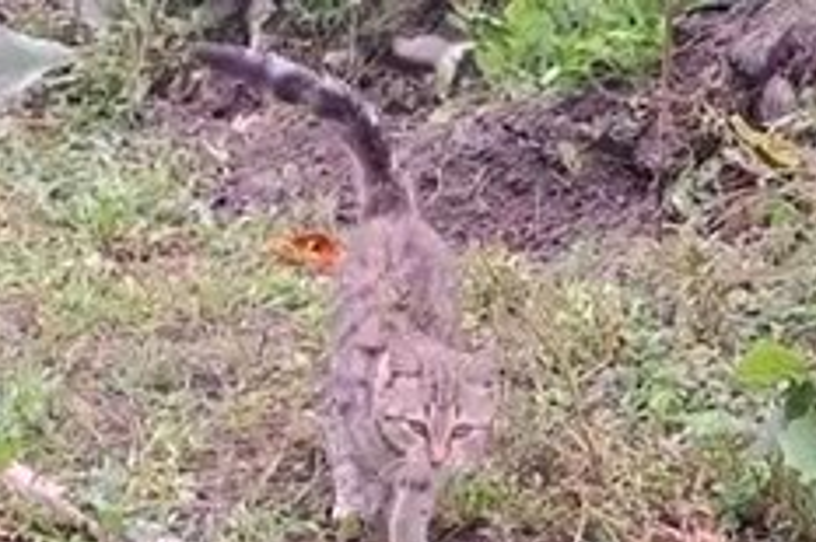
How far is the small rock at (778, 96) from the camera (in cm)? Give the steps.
Edges: (776, 74), (776, 122)
Physical size ≈ 9.8 cm
Apparent size = 122 − 74 = 48 px
Focal length ≈ 2780 px
Distance from the camera = focal length × physical size / apparent size = 2780 × 9.8 / 48 = 567.6 cm
